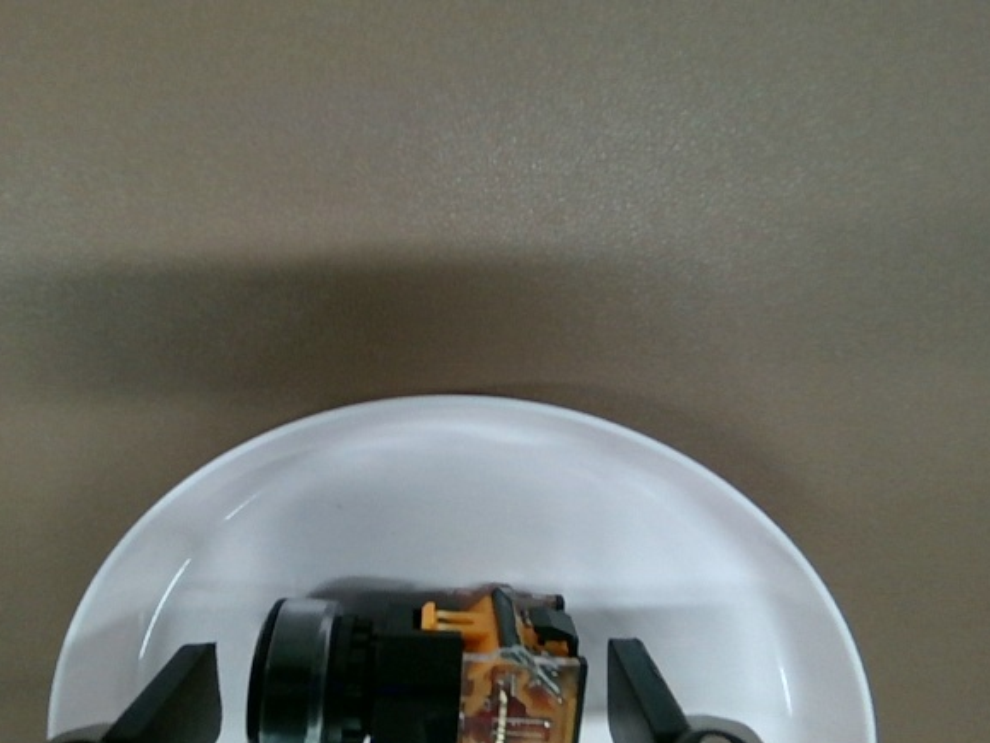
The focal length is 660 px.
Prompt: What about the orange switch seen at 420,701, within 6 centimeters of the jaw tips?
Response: yes

